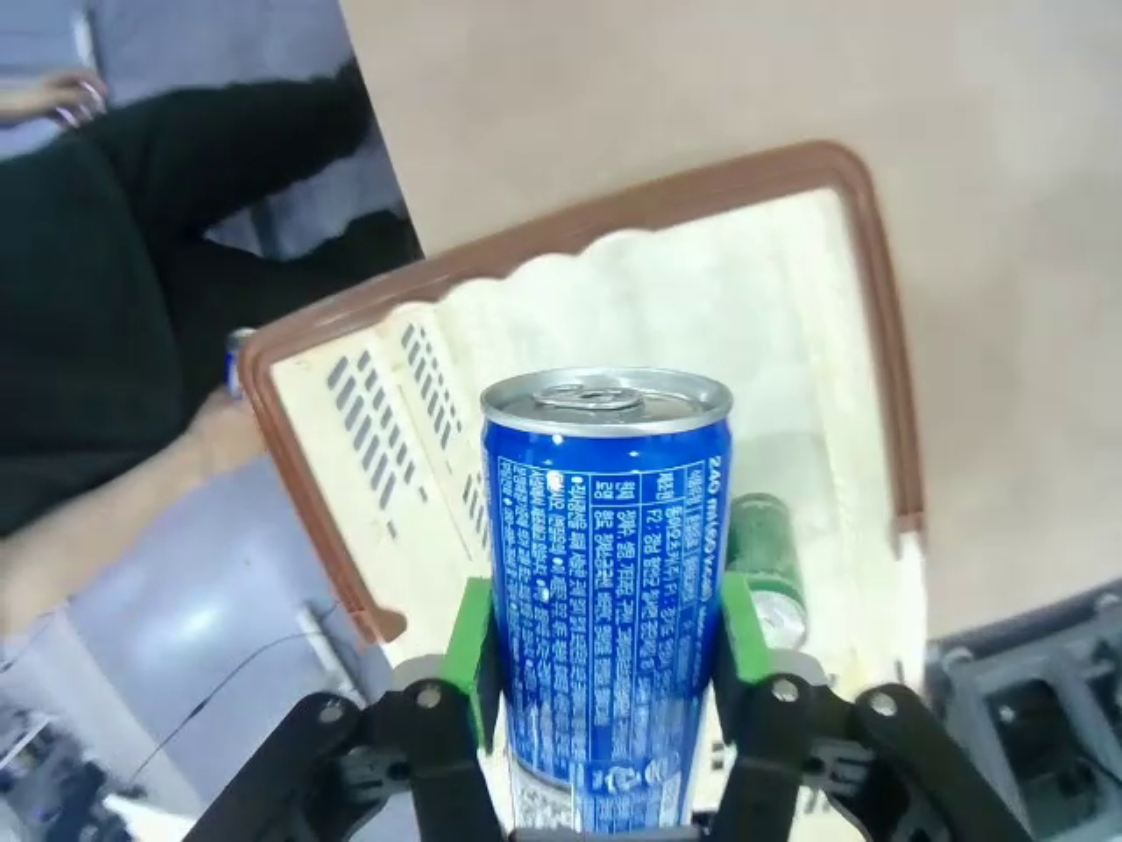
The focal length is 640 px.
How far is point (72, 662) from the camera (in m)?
2.109
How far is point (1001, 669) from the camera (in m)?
1.223
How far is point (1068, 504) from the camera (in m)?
0.381
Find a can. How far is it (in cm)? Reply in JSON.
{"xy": [605, 460], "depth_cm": 10.4}
